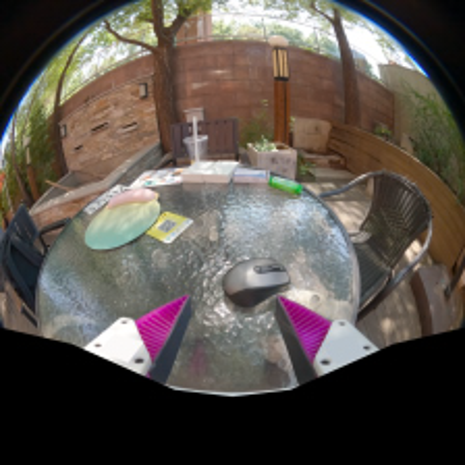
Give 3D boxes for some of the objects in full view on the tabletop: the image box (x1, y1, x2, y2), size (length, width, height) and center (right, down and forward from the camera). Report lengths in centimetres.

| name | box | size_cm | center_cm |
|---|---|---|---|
| gray computer mouse | [222, 257, 291, 307] | [8.5, 5.0, 3.5] | [3.2, 6.7, 23.2] |

